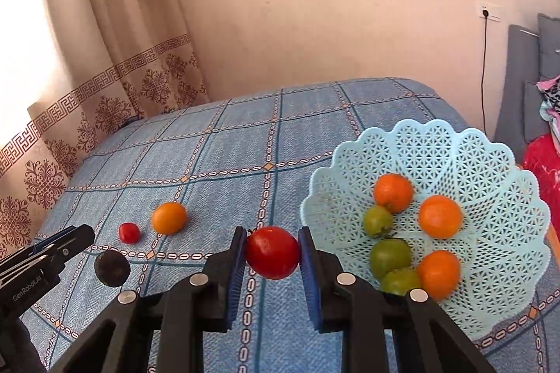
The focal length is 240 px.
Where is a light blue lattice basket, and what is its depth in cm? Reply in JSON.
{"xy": [468, 161], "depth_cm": 18.5}
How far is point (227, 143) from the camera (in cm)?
38.0
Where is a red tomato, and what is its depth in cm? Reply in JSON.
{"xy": [272, 253], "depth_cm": 10.7}
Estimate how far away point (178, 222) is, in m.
0.254
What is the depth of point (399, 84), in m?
0.418
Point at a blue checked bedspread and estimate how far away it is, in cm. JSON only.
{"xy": [234, 137], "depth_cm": 38.9}
